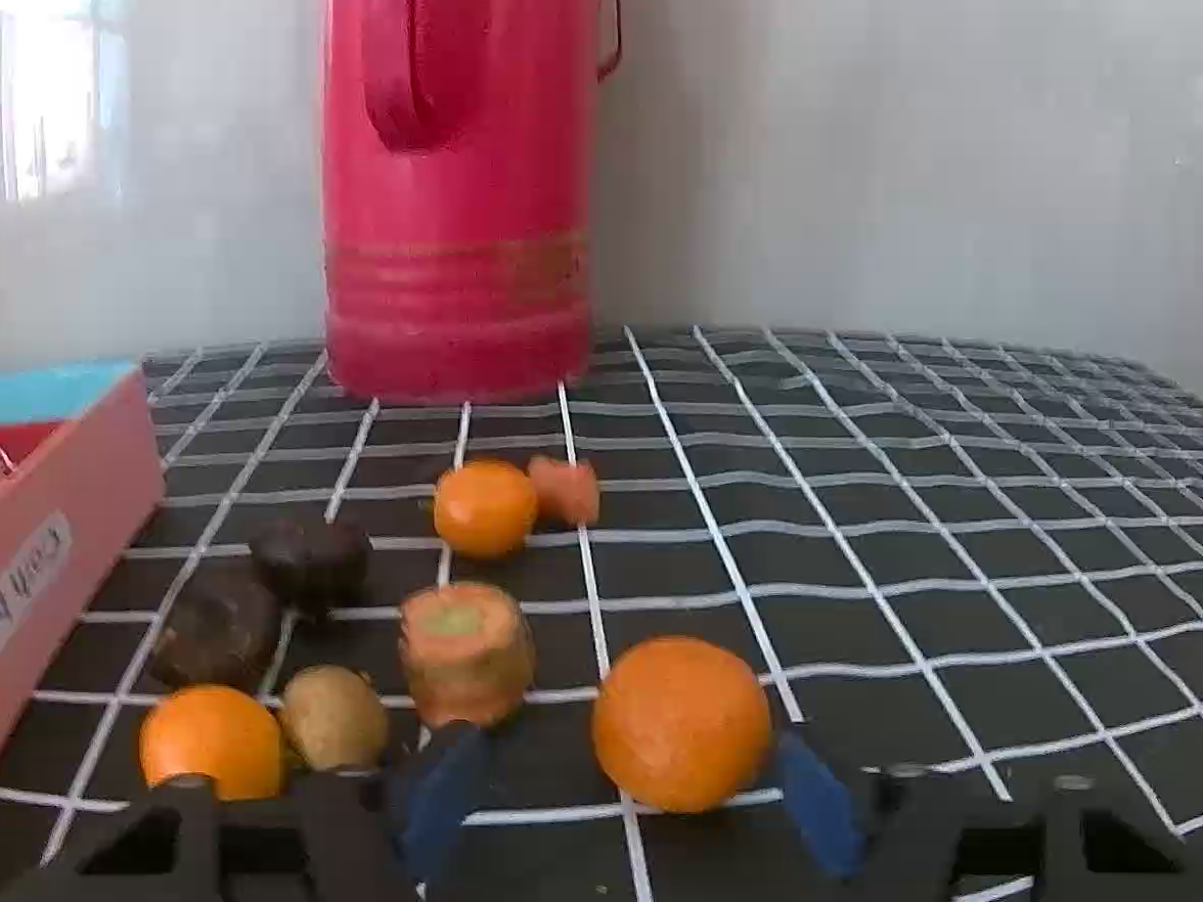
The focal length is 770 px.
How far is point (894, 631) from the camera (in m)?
0.22
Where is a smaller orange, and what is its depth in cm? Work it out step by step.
Location: (486, 506)
Opposite edges: (433, 509), (537, 509)
Apparent size = 537 − 433 = 104 px
True size ≈ 3.3 cm
Distance = focal length × true size ÷ apparent size = 770 × 3.3 ÷ 104 = 24.4 cm
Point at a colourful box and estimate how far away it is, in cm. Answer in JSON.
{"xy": [59, 521], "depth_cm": 18.5}
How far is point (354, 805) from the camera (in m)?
0.09
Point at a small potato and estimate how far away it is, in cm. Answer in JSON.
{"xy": [332, 719], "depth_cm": 15.0}
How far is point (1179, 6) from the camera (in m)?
0.40
